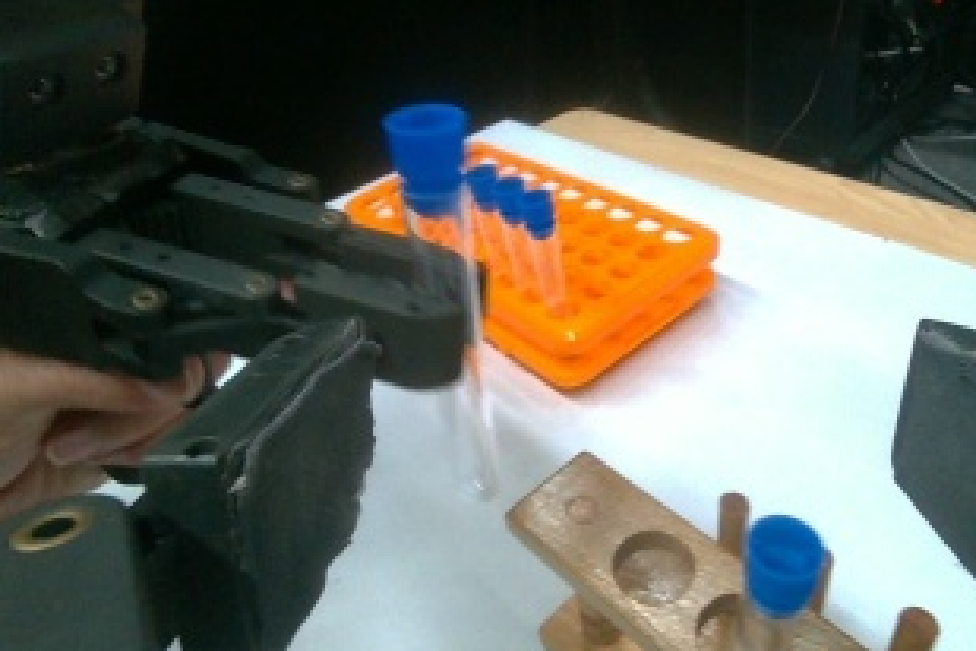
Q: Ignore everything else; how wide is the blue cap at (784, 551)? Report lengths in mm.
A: 15 mm
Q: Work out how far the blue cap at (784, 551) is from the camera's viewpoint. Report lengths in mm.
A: 146 mm
